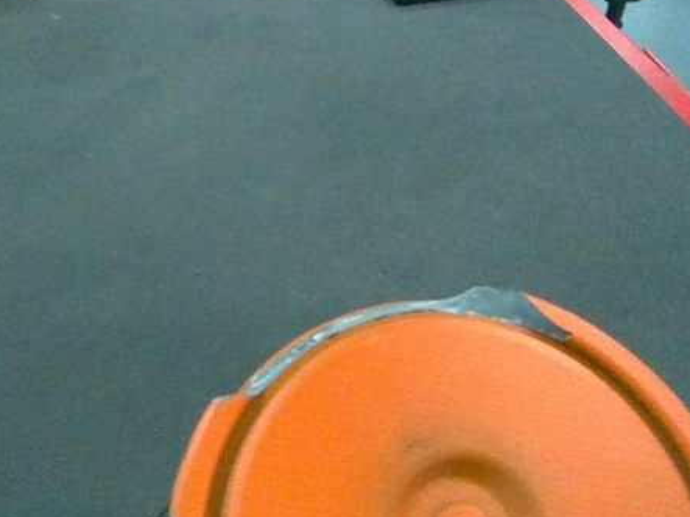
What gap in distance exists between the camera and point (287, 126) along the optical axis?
590mm

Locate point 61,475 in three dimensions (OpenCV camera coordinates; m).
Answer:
(-0.144, 0.110, 0.300)

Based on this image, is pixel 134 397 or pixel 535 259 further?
pixel 535 259

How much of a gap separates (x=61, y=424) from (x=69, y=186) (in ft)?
0.84

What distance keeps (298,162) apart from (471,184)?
144 millimetres

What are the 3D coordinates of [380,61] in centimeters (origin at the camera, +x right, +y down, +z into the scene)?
(3.7, -21.2, 70.4)

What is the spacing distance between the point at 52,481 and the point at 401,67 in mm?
541

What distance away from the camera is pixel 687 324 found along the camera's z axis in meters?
0.39

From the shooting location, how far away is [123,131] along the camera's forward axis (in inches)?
23.13

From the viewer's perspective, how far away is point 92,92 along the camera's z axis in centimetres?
65.8

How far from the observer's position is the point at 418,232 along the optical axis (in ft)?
1.50

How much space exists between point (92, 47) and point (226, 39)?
162 millimetres

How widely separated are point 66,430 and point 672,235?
41.5 cm

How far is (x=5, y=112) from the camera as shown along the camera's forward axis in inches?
24.64

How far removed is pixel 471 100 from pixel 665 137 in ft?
0.56

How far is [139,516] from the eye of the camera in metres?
0.28

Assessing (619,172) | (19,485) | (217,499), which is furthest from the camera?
(619,172)

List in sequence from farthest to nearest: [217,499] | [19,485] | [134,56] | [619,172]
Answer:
1. [134,56]
2. [619,172]
3. [19,485]
4. [217,499]

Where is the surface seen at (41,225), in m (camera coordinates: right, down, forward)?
(-0.234, -0.026, 0.471)

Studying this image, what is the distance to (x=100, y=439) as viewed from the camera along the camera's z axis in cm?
31.7

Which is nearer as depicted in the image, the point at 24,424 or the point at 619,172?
the point at 24,424

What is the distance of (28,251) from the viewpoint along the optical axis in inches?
17.55

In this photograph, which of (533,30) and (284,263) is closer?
(284,263)
